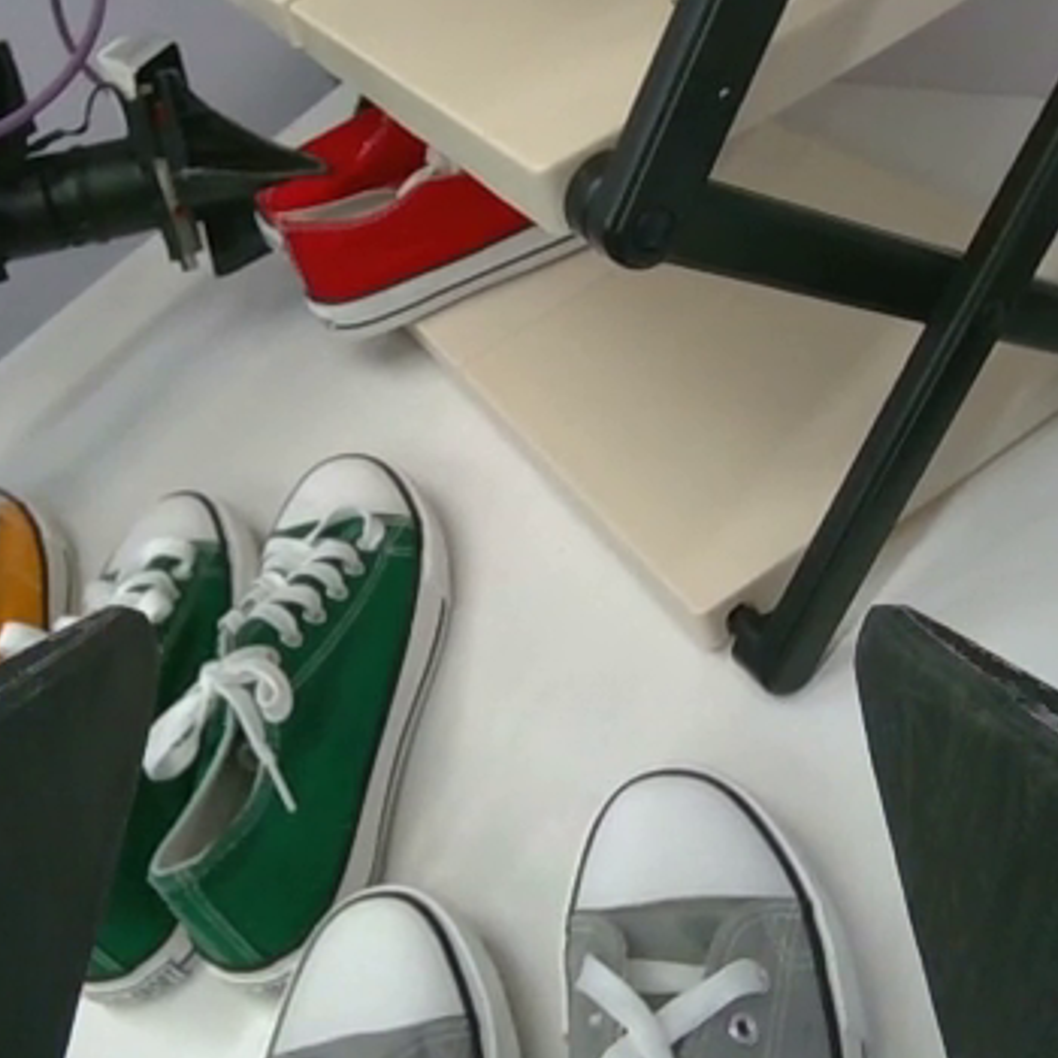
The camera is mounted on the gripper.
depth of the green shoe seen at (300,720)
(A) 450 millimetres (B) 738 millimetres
A
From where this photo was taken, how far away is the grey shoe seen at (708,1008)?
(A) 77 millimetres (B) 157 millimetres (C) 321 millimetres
C
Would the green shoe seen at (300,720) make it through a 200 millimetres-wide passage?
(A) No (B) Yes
B
